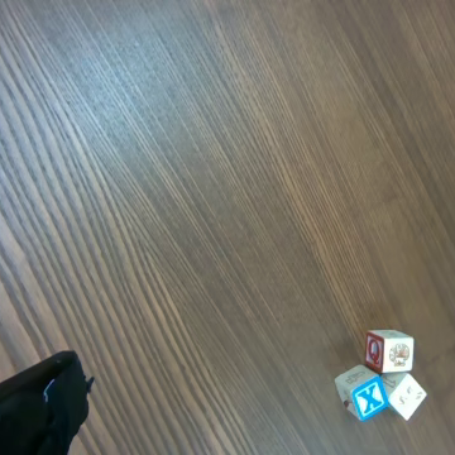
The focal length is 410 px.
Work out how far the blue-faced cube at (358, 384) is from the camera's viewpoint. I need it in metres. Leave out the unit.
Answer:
0.341
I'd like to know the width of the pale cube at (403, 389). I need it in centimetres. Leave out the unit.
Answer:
3.9
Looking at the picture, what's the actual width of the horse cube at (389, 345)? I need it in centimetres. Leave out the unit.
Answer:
3.9
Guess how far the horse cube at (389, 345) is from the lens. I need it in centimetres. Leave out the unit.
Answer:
35.0
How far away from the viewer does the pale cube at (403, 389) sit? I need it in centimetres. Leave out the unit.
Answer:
35.5
